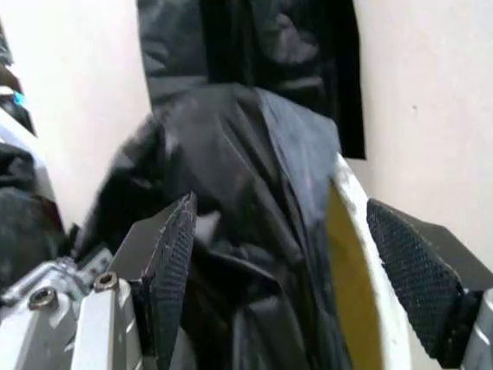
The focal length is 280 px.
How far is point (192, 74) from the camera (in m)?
0.396
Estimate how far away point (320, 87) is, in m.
0.372
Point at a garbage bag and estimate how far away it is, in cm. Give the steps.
Pixel: (294, 48)
Opposite edges: (147, 79), (359, 79)
Size in the image = 359 - 147 = 212 px
Actual size ~ 27.8 cm
Distance = focal length * actual size / size in the image = 280 * 27.8 / 212 = 36.7 cm
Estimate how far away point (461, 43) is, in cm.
35.0
